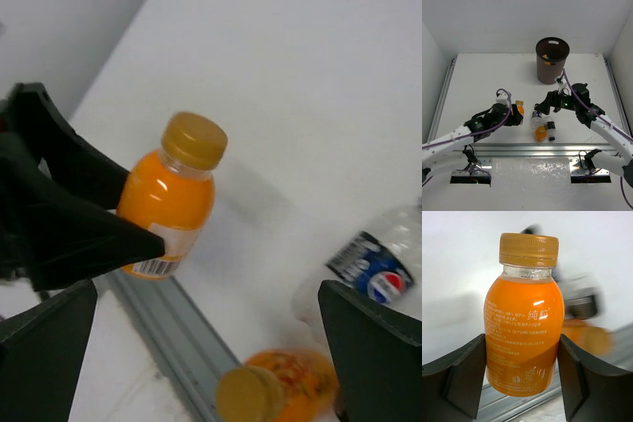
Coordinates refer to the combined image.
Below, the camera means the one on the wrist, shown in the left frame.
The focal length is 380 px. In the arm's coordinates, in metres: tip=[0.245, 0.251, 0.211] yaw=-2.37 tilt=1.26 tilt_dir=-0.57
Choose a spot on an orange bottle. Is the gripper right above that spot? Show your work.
Orange bottle: pixel (283, 390)
Where the gripper would land: (358, 327)
Offset right in the picture ≈ -0.032 m
Offset up in the picture ≈ -0.046 m
Picture right, in the arm's axes = (cos(yaw), sin(yaw)) = (cos(-2.37), sin(-2.37)) = (-0.717, -0.697)
Picture up, in the arm's axes = (-sin(yaw), cos(yaw)) = (0.697, -0.717)
Move = offset right * picture right + offset up * picture up = -0.032 * (-0.717, -0.697) + (-0.046) * (0.697, -0.717) = (-0.009, 0.055) m
New position = tip + move = (0.245, 0.251) + (-0.009, 0.055) = (0.236, 0.306) m
Length of the move = sqrt((-0.009)^2 + 0.055^2) = 0.056 m
Lined up (within 0.02 m)? 0.056 >= 0.02, so no
